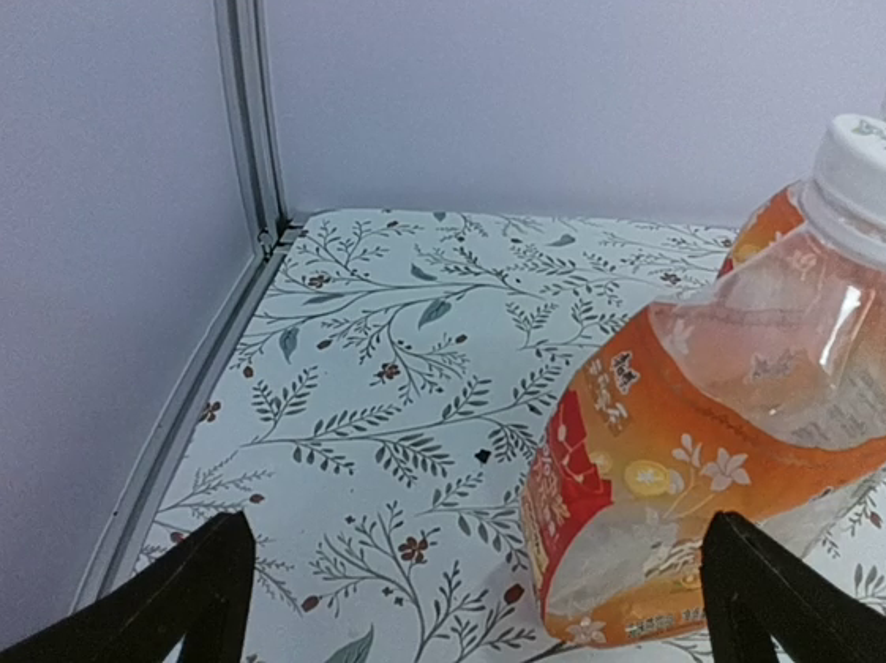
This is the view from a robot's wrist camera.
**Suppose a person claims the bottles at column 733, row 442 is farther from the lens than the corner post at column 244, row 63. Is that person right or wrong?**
wrong

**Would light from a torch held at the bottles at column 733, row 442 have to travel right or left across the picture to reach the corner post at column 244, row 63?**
left

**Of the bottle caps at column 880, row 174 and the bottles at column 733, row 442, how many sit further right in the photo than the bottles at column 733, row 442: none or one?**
one

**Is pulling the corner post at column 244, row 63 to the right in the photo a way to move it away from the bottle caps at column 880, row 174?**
no

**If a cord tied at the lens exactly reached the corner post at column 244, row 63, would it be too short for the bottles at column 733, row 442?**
no

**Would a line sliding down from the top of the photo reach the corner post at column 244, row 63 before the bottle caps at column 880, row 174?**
yes

